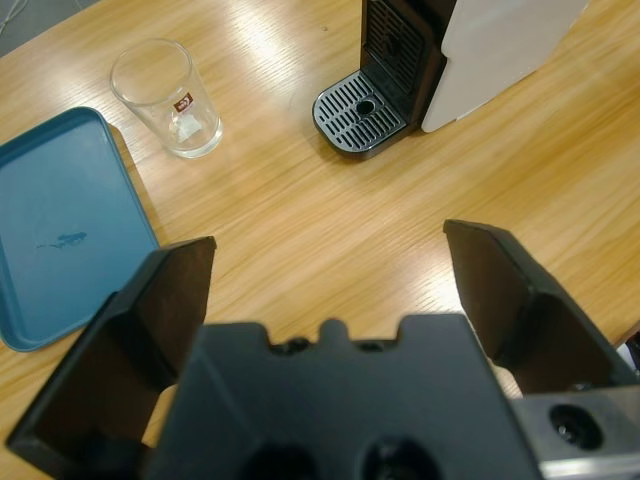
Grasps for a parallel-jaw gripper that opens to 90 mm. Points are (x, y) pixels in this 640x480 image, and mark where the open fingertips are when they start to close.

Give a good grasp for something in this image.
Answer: [[125, 120], [208, 71]]

